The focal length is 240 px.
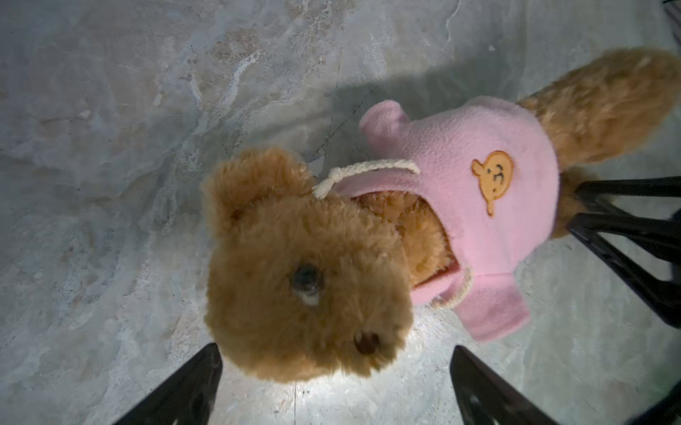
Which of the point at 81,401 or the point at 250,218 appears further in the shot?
the point at 81,401

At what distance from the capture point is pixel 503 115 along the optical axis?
0.511 feet

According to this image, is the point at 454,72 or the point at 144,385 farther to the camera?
the point at 454,72

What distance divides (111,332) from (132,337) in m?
0.016

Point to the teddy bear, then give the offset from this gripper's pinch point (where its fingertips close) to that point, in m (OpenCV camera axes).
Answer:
[295, 257], offset (-0.019, -0.033, 0.023)

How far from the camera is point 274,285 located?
11.4cm

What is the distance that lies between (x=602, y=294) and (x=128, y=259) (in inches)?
19.75

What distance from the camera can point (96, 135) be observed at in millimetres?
194

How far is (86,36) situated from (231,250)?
0.230m

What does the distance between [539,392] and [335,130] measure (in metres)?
0.344

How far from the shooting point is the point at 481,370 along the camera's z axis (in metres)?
0.076

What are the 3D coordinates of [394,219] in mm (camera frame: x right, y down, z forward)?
(37, 0, 148)

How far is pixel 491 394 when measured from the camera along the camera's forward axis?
71 millimetres

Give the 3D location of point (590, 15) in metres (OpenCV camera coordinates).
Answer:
(0.329, -0.246, 0.308)

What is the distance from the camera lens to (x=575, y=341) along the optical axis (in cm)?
27.5

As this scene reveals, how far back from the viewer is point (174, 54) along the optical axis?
0.208 meters

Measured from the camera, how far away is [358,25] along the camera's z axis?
244 millimetres

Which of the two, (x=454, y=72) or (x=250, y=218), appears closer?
(x=250, y=218)
